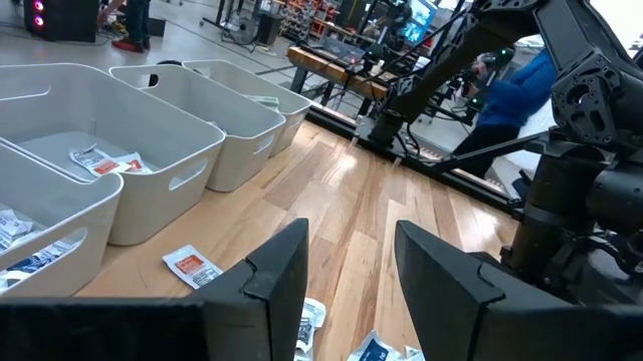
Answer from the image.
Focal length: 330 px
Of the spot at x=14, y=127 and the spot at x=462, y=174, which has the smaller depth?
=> spot at x=14, y=127
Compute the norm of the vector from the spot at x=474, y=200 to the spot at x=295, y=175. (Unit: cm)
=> 45.2
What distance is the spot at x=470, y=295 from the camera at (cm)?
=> 6.1
